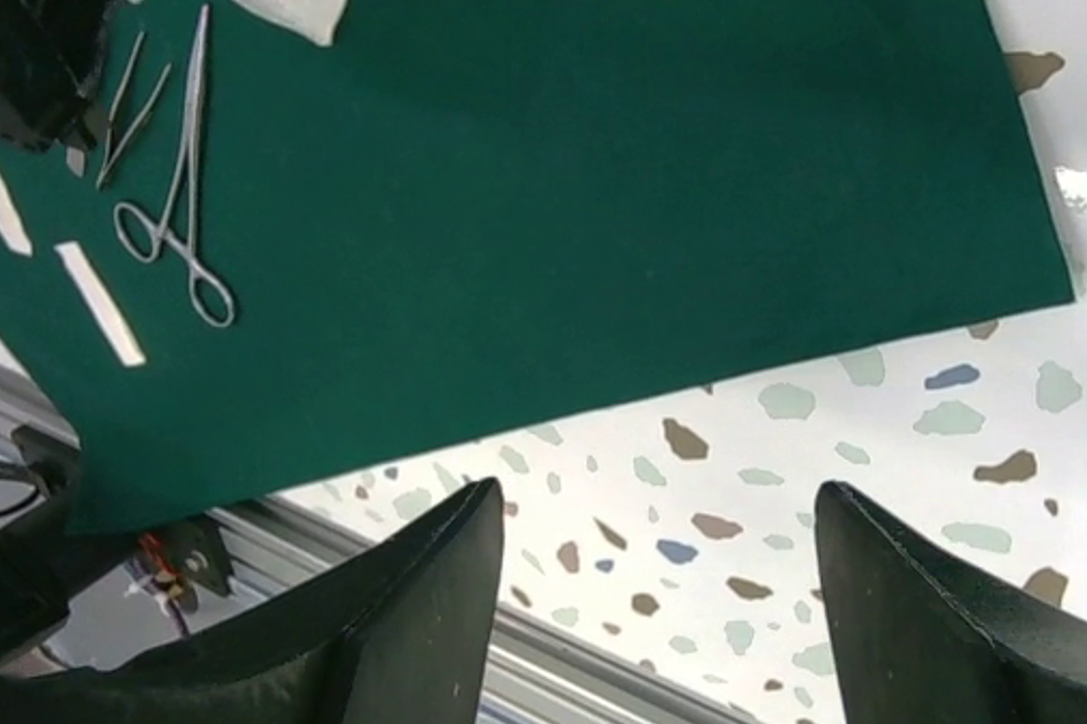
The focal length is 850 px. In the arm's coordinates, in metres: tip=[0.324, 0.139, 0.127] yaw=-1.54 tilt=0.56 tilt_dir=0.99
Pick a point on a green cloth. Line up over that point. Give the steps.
Green cloth: at (636, 134)
Where the gripper would land: (851, 266)
Error right in the picture ≈ -0.067 m
Error up in the picture ≈ 0.028 m
Picture right, in the arm's axes = (cos(yaw), sin(yaw)) = (cos(-1.54), sin(-1.54)) = (0.031, -1.000)
Picture up, in the arm's axes = (-sin(yaw), cos(yaw)) = (1.000, 0.031)
Move = error right · picture right + error up · picture up = -0.067 · (0.031, -1.000) + 0.028 · (1.000, 0.031) = (0.026, 0.068) m
Target = tip + move = (0.324, 0.139) + (0.026, 0.068) = (0.350, 0.207) m
Length of the move = √(0.026² + 0.068²) = 0.073 m
Lined up before the move (within 0.02 m)? 0.073 ≥ 0.02, so no
